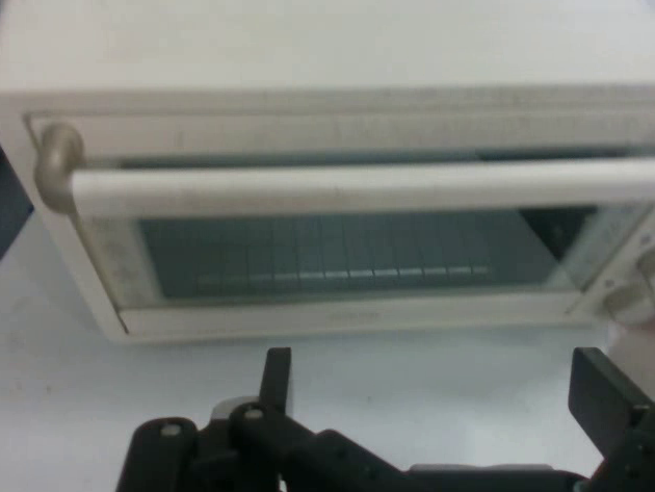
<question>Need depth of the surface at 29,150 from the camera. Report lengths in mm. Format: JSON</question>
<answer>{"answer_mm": 355}</answer>
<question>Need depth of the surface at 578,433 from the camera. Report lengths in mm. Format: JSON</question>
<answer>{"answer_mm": 540}</answer>
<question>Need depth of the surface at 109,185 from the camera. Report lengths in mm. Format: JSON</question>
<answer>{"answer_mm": 315}</answer>
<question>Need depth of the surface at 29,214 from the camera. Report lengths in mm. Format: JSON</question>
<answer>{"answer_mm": 636}</answer>
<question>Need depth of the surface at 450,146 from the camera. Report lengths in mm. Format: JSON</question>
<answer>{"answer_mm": 381}</answer>
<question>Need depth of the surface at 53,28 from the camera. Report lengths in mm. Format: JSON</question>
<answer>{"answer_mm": 356}</answer>
